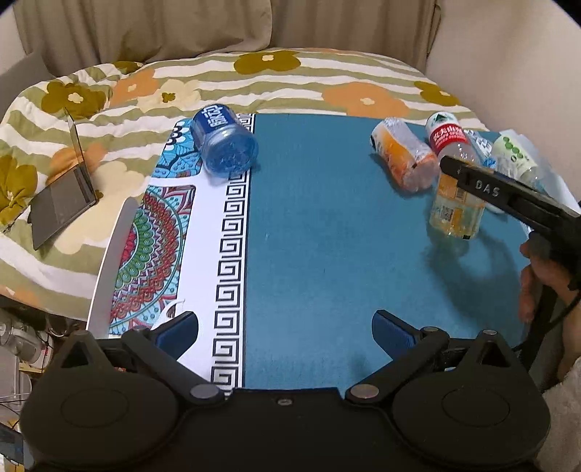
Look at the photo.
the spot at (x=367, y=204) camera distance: 0.289m
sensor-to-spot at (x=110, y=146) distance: 0.657m
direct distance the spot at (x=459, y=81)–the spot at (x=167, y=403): 1.453m
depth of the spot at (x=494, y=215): 0.289m
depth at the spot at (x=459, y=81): 0.885m
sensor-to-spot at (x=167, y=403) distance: 0.053m
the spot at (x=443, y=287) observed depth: 0.238m
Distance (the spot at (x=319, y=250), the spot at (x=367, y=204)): 0.084m
